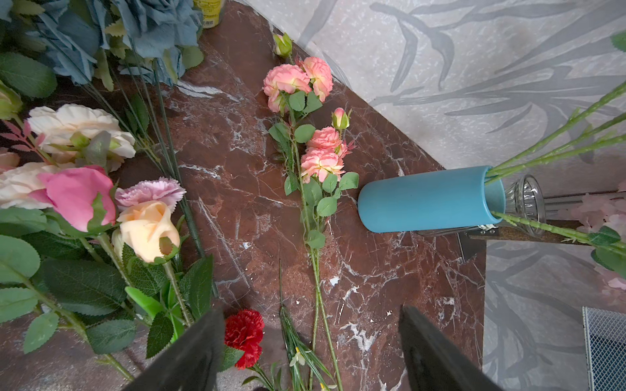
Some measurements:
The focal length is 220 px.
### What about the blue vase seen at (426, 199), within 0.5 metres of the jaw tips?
yes

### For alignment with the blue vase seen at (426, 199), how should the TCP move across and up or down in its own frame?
17.1 centimetres right and 6.5 centimetres down

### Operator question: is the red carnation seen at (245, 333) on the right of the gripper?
no

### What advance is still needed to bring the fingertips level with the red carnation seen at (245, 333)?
10.5 centimetres

